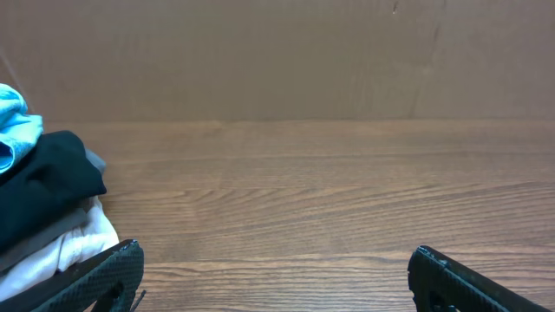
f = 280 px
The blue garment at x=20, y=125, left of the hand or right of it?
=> left
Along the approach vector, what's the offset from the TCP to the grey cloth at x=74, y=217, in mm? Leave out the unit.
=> 145
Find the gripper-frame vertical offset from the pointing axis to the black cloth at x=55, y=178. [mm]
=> down: 51
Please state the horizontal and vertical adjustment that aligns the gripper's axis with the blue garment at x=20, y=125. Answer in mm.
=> left: 274, down: 28
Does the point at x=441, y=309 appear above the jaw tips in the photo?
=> no
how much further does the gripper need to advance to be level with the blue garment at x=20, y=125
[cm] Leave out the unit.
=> 20.9
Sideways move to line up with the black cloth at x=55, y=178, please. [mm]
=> left: 193
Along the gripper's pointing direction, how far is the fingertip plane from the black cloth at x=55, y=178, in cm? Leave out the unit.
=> 13.7
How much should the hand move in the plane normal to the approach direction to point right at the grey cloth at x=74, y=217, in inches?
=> left: 7.8, down: 3.9
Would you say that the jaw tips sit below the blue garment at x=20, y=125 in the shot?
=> yes
